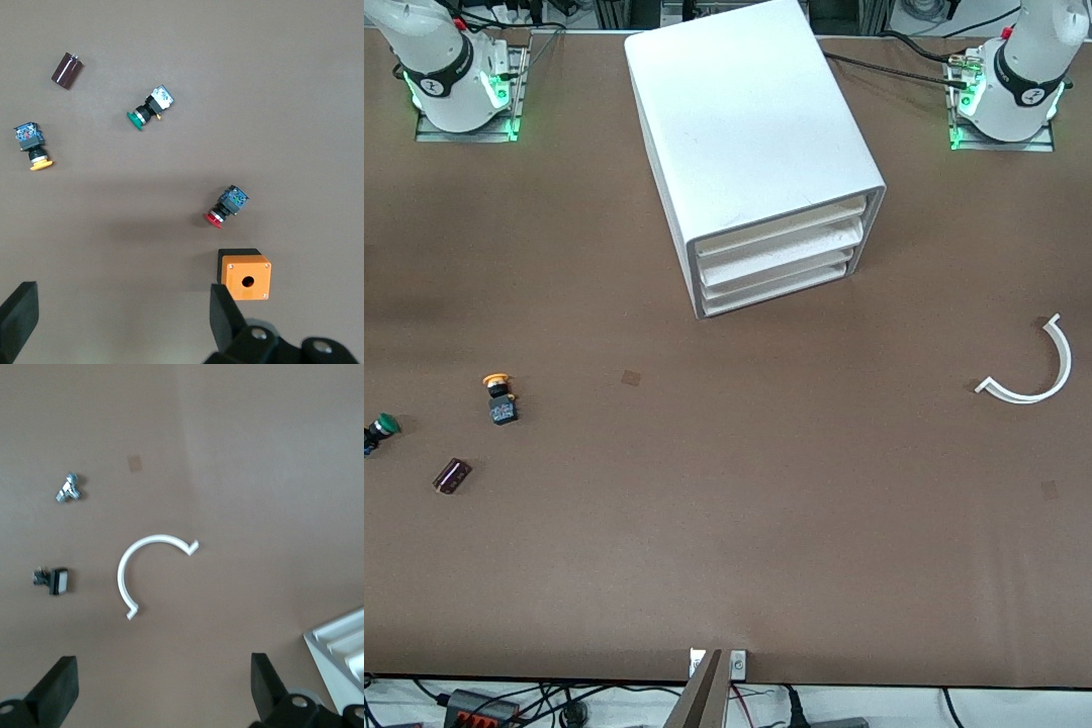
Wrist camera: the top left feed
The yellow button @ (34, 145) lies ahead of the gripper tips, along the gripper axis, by 34.7 centimeters.
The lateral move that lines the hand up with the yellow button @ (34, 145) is 17.5 centimeters left.
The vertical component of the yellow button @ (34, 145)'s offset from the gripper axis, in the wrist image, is 8.4 centimeters up.
